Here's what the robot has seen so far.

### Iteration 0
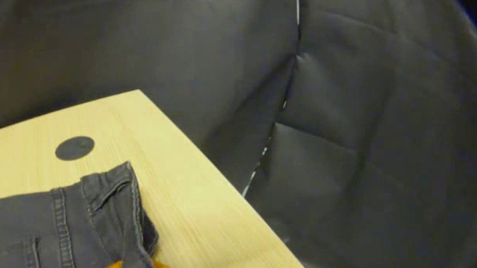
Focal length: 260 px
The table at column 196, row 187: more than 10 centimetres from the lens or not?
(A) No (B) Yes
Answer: B
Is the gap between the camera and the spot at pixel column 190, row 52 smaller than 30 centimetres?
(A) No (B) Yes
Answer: A
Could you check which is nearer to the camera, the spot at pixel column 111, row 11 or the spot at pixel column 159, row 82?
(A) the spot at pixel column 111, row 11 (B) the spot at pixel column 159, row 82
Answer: A
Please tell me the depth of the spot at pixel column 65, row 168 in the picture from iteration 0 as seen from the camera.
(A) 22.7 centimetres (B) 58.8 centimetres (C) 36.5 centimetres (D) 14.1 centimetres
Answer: A
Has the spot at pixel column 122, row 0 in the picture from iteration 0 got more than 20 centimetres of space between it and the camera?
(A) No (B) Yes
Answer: B

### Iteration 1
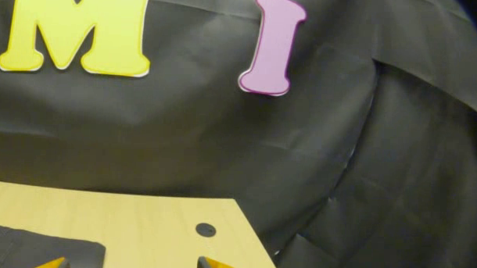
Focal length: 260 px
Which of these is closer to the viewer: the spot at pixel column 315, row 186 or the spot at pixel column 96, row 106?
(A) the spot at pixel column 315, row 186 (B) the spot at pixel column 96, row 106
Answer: B
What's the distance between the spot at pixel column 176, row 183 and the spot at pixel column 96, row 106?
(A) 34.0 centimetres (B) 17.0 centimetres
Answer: A
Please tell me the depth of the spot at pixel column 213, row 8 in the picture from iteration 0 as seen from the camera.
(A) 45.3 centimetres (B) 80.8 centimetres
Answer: A
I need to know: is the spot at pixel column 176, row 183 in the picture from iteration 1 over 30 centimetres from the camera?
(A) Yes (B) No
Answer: A
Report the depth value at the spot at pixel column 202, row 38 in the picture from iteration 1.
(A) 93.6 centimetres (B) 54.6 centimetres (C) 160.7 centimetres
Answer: B
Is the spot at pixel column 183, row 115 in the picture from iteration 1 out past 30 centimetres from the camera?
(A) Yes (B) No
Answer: A
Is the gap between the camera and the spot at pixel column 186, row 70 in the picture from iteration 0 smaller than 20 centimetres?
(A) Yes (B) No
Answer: B
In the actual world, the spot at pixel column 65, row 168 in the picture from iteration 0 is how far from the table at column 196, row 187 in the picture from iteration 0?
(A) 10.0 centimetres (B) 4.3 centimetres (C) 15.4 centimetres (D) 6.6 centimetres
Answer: C
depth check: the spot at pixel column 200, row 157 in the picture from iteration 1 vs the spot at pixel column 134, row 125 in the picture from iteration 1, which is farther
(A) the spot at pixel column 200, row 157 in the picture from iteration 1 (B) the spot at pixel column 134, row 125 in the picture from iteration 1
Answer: A
